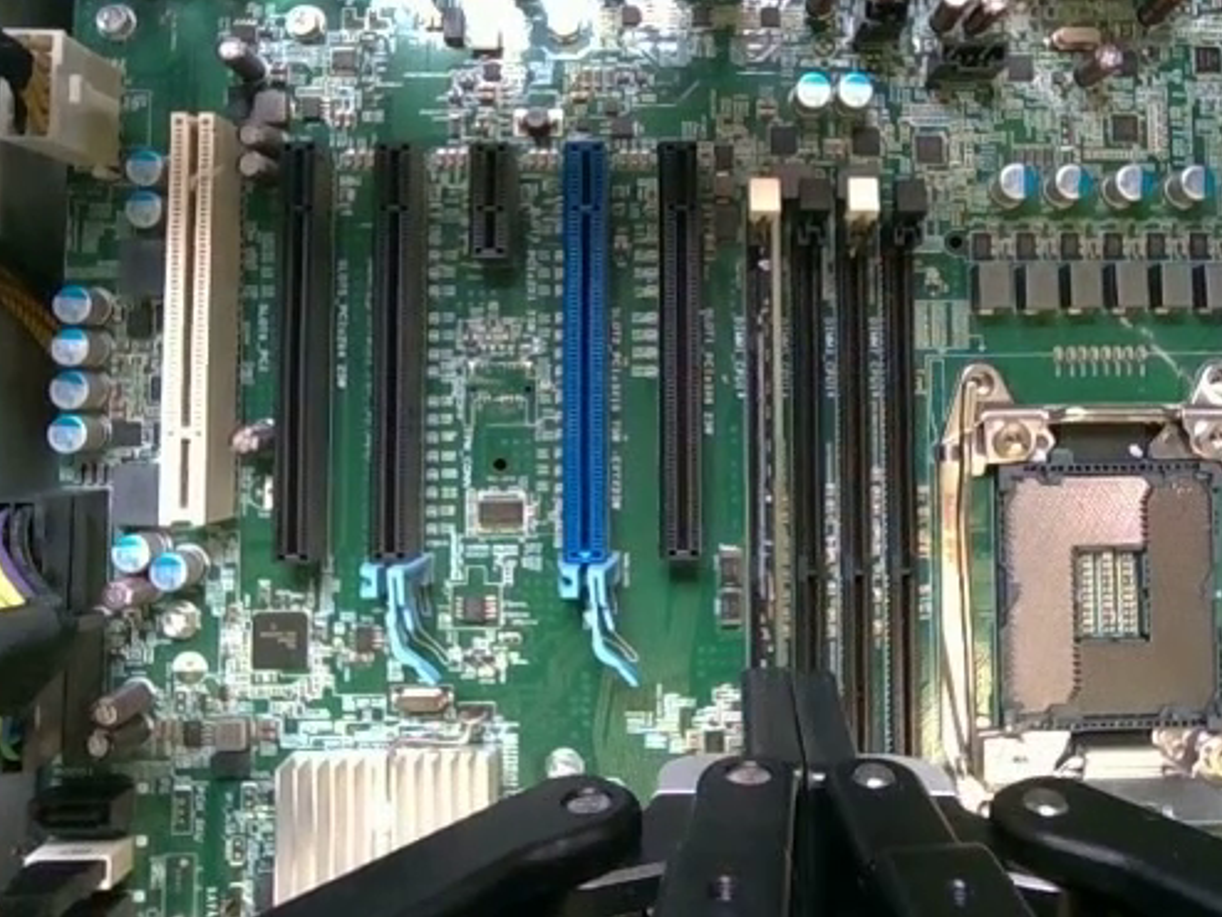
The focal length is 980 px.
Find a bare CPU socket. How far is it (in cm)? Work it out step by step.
Position in the image: (1111, 586)
Edge pixels: (1110, 467), (1110, 727)
Span in the image = 727 − 467 = 260 px
True span ≈ 5.8 cm
Distance = focal length × true span ÷ span in the image = 980 × 5.8 ÷ 260 = 21.9 cm
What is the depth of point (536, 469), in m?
0.216
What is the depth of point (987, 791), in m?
0.212
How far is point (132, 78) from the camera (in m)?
0.217
